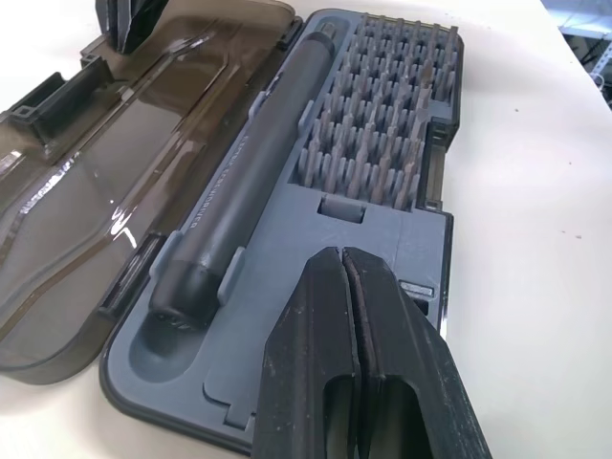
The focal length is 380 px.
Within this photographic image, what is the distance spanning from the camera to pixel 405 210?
0.117m

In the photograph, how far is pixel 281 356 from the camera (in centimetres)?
6.2

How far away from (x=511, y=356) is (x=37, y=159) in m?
0.169

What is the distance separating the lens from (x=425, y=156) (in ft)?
0.431

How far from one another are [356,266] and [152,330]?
0.169 ft

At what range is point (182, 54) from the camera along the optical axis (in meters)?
0.180

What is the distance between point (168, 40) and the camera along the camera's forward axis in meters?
0.187

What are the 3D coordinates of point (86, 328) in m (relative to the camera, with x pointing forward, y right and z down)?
(0.096, -0.056, 0.025)

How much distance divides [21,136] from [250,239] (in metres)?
0.103

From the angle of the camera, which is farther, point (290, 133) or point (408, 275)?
point (290, 133)

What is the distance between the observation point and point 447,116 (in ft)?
0.473

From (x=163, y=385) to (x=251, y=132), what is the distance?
0.079 meters

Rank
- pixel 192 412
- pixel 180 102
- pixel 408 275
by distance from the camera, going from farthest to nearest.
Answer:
pixel 180 102 > pixel 408 275 > pixel 192 412

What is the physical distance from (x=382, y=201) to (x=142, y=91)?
0.382ft

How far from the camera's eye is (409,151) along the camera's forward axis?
12.6cm

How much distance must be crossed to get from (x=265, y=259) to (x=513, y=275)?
79 mm

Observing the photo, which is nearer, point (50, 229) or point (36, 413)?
point (36, 413)

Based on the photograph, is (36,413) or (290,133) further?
(290,133)

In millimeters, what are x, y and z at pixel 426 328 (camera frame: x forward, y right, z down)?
(65, 21, 17)

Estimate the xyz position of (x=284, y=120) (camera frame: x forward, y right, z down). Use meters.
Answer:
(0.128, -0.007, -0.037)

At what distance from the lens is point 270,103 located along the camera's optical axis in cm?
13.3

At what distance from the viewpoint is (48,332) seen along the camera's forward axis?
100 mm

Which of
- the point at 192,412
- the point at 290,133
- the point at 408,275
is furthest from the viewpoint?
the point at 290,133
